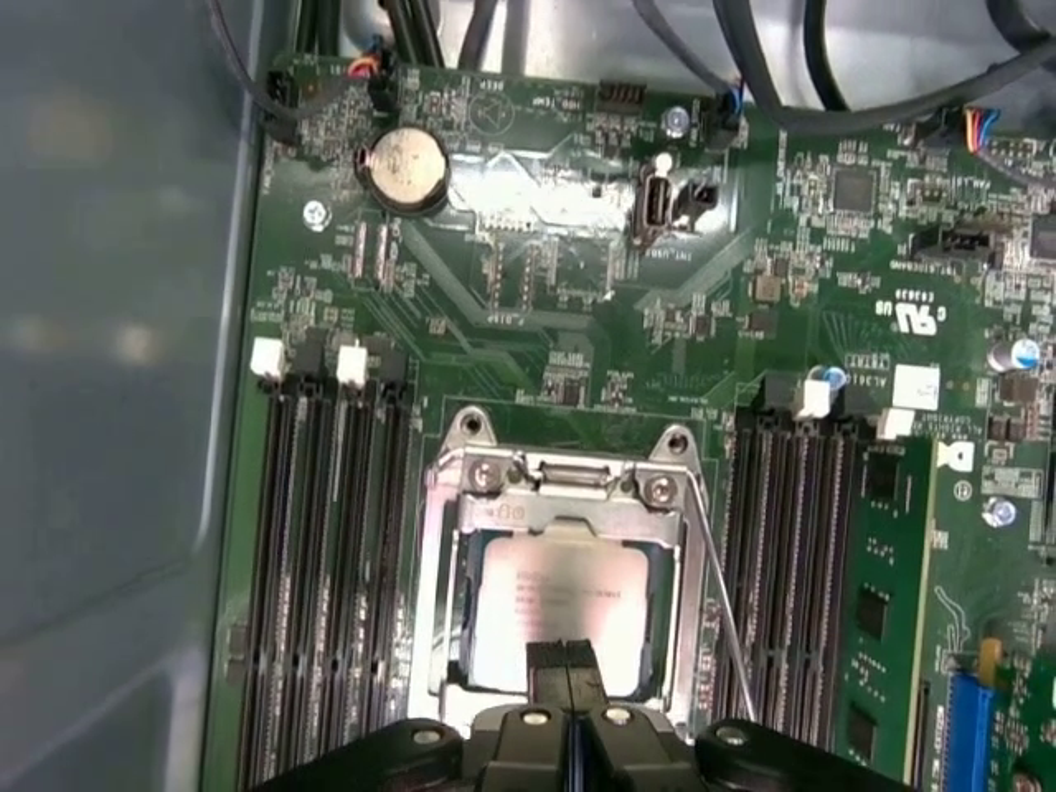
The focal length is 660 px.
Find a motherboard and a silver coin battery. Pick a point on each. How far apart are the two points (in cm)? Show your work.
Motherboard: at (545, 330), depth ≈ 17.7 cm
Silver coin battery: at (405, 167), depth ≈ 17.0 cm
Offset across the image ≈ 5.6 cm
Depth offset = 17.7 - 17.0 = 0.7 cm
Total distance = √(offset across the image² + depth offset²) = √(5.6² + 0.7²) = 5.6 cm
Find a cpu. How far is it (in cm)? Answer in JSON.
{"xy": [555, 603], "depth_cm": 16.8}
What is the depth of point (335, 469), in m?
0.17
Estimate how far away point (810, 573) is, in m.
0.17
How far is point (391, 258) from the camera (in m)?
0.18
